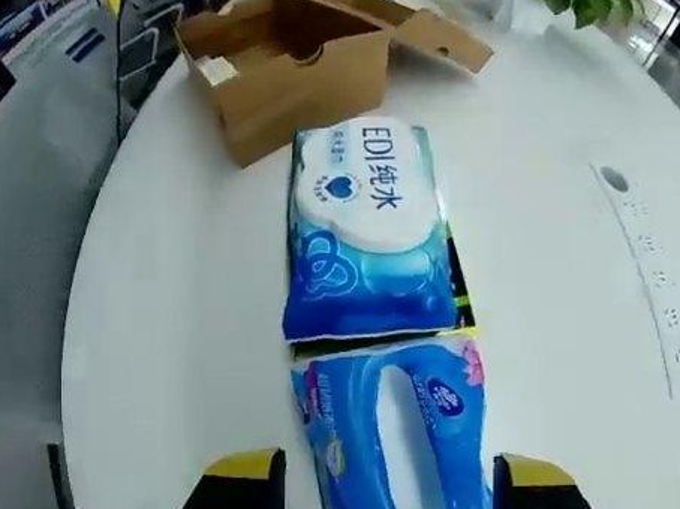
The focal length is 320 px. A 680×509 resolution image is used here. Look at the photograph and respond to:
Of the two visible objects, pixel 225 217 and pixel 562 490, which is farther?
pixel 225 217

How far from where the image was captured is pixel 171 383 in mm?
191

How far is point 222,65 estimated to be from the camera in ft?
0.884

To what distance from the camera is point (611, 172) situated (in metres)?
0.262

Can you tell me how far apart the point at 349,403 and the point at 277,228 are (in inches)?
6.02

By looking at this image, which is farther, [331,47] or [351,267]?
[331,47]

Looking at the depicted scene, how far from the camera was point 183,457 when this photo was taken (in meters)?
0.166

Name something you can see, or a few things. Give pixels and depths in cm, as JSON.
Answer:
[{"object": "tissue pack", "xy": [396, 455], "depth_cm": 11.1}, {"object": "table", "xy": [568, 313], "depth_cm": 19.1}]

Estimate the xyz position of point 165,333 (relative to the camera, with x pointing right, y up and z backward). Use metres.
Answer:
(-0.134, -0.052, -0.209)

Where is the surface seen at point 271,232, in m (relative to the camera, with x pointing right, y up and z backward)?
(-0.052, 0.017, -0.240)

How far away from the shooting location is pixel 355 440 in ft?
0.377

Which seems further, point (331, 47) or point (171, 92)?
point (171, 92)

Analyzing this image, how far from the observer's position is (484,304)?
200 mm

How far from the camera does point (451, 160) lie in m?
0.264

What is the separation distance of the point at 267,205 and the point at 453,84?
26.3cm

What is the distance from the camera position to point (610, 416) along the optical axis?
0.149 m

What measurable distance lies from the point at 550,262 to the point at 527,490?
20.2cm

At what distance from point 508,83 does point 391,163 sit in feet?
1.014
